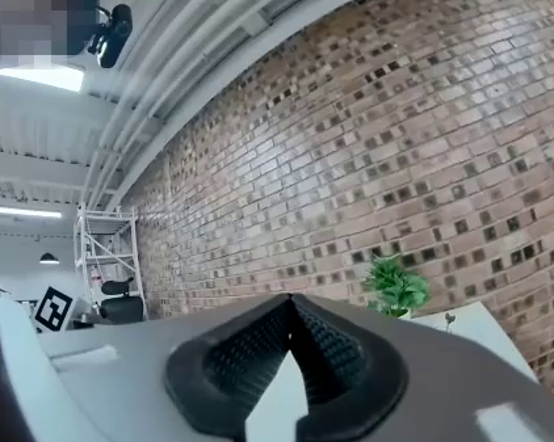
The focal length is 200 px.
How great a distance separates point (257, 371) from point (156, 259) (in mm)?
2098

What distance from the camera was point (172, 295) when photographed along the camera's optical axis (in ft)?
5.354

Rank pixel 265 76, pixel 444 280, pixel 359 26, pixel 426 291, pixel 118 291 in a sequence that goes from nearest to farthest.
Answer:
pixel 426 291 < pixel 444 280 < pixel 359 26 < pixel 265 76 < pixel 118 291

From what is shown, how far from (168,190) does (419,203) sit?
1842 millimetres

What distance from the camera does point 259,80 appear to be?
107.4 centimetres

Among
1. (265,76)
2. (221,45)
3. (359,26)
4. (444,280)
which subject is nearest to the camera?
(444,280)

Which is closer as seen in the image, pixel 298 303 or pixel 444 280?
pixel 298 303

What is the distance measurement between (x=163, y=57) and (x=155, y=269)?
200.3cm

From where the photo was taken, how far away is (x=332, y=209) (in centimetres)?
82.5

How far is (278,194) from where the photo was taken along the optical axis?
0.985 m

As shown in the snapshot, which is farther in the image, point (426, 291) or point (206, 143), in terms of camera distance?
point (206, 143)

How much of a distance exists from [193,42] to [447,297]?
1895mm

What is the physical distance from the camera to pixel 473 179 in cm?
50.5

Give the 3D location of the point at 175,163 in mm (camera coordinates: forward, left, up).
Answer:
(1623, 910, 495)

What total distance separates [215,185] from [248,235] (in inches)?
16.98

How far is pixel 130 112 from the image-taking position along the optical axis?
5.913 feet

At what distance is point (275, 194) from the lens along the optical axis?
99.7 cm

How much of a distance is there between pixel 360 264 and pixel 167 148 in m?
1.924

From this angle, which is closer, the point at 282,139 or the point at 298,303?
the point at 298,303

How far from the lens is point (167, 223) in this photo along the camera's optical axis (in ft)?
5.462

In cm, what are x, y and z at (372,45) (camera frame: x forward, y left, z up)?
(67.4, -45.0, 84.2)

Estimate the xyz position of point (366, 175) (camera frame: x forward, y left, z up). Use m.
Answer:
(0.737, -0.363, 0.182)

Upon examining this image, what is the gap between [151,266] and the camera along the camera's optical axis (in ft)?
6.215
